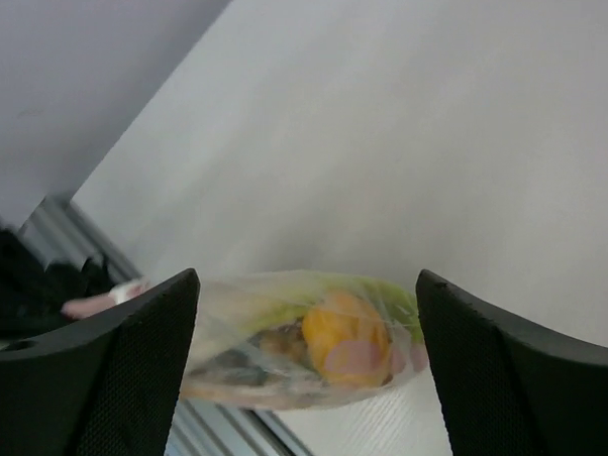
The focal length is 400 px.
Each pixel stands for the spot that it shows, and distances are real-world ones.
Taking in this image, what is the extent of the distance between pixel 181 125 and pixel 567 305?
2.022 feet

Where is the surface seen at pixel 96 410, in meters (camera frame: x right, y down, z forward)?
(-0.042, 0.037, 0.079)

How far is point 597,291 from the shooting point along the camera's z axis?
0.39 meters

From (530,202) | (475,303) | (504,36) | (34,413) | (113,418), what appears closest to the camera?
(34,413)

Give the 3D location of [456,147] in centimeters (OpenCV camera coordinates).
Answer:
(19.0, -10.0, 49.0)

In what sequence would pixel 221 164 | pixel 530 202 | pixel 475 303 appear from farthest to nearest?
pixel 221 164 → pixel 530 202 → pixel 475 303

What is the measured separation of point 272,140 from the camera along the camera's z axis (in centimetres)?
60.2

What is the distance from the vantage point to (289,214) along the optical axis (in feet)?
1.81

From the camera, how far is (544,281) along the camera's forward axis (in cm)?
41.2

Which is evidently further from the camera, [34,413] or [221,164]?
[221,164]

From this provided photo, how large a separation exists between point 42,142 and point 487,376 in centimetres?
83.8

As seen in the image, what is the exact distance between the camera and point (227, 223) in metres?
0.59

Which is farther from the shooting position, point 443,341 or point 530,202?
point 530,202

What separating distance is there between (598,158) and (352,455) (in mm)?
426

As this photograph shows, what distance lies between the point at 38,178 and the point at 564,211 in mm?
855

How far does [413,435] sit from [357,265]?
0.20 meters

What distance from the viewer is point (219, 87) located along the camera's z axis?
67.7 cm

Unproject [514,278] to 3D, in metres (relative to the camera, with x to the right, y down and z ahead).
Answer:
(0.229, 0.055, 0.423)

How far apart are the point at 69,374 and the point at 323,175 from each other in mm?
496

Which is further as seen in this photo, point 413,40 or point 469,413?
point 413,40

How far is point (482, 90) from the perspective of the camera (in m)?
0.50

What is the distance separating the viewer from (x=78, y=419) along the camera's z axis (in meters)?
0.07

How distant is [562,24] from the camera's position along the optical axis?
1.596 ft
